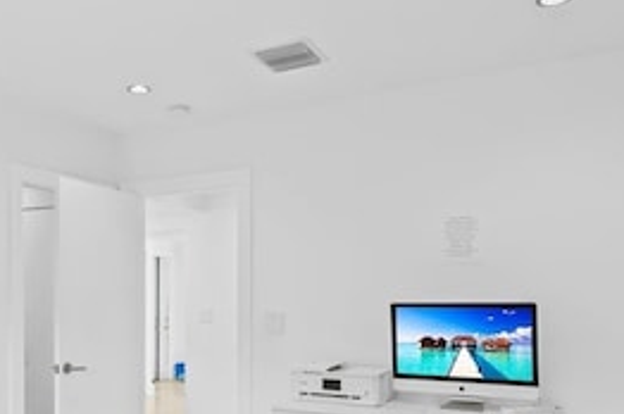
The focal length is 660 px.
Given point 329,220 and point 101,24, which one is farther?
point 329,220

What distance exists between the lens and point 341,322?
383 centimetres

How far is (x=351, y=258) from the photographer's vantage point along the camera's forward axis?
387 cm

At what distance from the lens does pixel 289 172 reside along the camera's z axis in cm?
408

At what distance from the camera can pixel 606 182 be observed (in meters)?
3.48

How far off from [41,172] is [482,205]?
97.4 inches

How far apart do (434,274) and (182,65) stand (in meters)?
1.73

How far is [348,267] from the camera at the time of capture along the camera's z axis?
152 inches

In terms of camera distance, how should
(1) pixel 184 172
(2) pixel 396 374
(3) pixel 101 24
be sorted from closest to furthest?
(3) pixel 101 24, (2) pixel 396 374, (1) pixel 184 172

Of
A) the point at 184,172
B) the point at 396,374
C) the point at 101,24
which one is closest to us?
the point at 101,24

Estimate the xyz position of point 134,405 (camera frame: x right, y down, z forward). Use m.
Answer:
(-1.17, 1.31, 4.09)

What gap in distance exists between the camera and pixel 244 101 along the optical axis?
13.0 ft

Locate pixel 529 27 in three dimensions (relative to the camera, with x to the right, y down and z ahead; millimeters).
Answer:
(888, -738, 3170)

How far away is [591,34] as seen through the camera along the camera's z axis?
330 cm

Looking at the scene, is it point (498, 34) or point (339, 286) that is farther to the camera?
point (339, 286)

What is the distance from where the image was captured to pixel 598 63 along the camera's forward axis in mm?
3552

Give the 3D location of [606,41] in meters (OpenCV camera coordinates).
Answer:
(1.28, -0.71, 3.40)

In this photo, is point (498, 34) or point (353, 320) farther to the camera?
point (353, 320)

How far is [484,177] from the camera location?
3.69 m

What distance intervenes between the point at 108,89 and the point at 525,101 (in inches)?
85.0

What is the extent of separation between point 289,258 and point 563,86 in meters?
1.64

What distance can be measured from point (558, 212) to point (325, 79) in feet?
4.42

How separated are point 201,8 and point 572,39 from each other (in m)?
1.70
